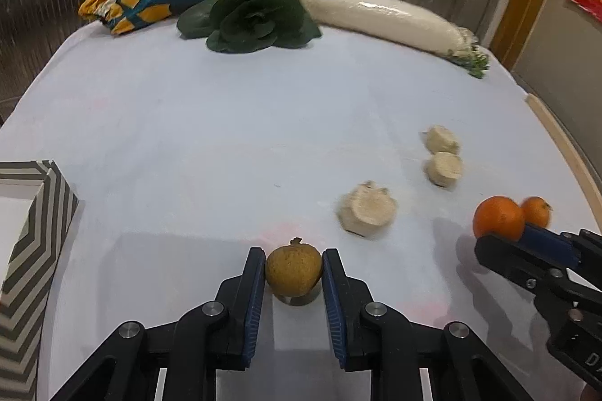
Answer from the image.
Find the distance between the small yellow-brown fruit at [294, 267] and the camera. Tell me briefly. Around 0.109 m.
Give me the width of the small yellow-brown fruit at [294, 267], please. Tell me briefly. Maybe 0.025 m.
